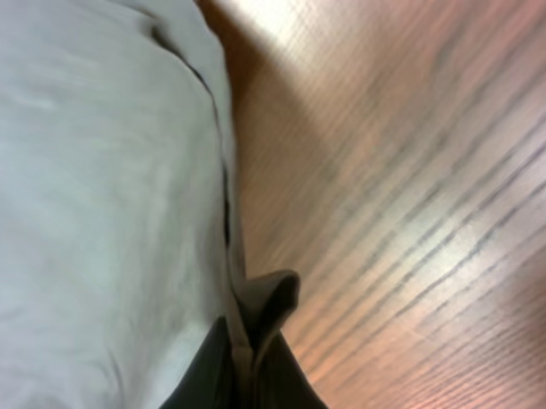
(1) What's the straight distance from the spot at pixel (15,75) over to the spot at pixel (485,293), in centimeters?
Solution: 23.3 centimeters
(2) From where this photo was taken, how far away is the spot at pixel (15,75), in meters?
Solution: 0.163 meters
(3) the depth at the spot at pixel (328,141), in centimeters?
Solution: 14.8 centimeters
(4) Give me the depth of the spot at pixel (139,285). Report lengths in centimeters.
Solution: 19.6 centimeters
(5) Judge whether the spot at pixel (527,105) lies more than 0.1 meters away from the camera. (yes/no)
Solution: Yes
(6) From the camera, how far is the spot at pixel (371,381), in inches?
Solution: 7.8 inches
